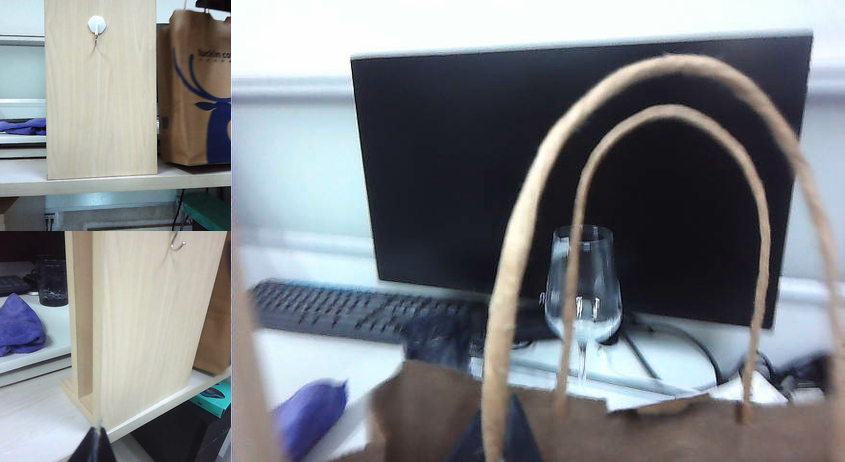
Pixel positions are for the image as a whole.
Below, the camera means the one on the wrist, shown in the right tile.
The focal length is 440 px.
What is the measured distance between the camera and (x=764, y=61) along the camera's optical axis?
44.8 centimetres

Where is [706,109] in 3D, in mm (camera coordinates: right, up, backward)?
(177, 131, -477)

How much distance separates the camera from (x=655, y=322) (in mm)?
667

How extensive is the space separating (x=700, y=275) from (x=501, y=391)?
49.8 cm

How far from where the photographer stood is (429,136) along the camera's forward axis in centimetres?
58.9

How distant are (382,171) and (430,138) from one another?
0.310ft

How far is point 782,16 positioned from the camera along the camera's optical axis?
55.1 cm

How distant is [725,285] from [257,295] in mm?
794

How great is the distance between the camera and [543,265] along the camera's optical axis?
60.0cm

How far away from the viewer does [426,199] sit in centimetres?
61.8

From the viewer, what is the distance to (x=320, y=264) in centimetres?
85.2

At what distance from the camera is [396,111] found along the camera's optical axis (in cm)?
59.2

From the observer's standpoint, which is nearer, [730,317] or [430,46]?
[730,317]

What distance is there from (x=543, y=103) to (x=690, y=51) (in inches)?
6.84

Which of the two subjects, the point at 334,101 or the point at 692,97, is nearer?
the point at 692,97

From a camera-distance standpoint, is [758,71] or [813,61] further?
[813,61]

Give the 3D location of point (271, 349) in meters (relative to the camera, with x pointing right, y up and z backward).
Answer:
(-0.408, -0.179, -0.658)
